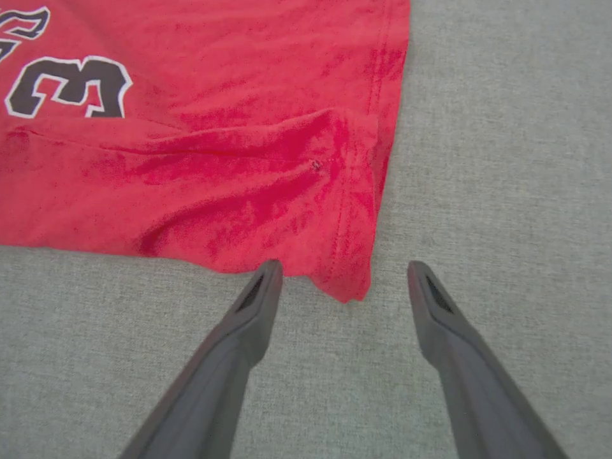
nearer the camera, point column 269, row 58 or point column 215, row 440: Point column 215, row 440.
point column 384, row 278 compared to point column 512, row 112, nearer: Point column 384, row 278.
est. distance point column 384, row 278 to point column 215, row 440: 11.4 cm.
